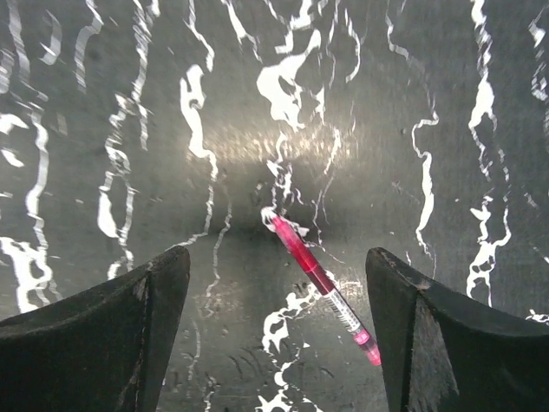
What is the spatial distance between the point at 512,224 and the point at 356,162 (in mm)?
111

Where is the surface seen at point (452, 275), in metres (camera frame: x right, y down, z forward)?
(0.116, 0.045, 0.238)

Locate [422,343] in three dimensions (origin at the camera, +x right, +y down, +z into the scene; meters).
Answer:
(0.034, 0.031, 0.083)

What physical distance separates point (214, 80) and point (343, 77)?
3.05 inches

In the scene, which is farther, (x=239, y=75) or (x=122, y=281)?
(x=239, y=75)

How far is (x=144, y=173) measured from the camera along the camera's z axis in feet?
0.759

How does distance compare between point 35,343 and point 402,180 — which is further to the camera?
point 402,180

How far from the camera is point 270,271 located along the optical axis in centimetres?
23.7

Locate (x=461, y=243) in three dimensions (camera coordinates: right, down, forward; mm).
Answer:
(121, 24, 236)

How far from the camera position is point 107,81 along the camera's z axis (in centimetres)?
22.6

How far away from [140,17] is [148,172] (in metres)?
0.089

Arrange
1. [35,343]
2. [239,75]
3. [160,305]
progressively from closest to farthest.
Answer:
[35,343] → [160,305] → [239,75]

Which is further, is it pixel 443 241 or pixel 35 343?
pixel 443 241

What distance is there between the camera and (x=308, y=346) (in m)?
0.242

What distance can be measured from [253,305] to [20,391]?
7.28 inches

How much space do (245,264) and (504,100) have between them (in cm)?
19.3

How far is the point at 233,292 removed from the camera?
0.239m

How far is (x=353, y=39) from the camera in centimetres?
22.4

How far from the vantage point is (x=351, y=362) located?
0.799ft

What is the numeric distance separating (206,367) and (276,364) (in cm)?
4.5

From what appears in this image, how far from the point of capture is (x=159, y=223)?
9.23 inches

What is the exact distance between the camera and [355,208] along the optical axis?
0.234 meters

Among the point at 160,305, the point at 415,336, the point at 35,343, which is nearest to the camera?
the point at 35,343
